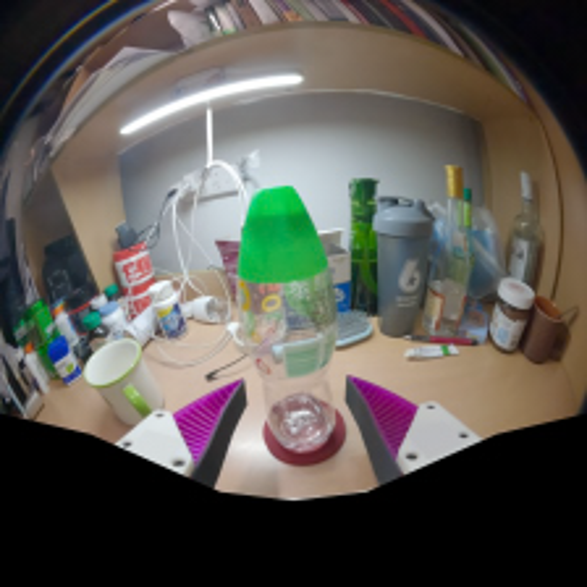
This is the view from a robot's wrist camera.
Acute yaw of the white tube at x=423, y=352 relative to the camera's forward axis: 74°
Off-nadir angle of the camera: 65°
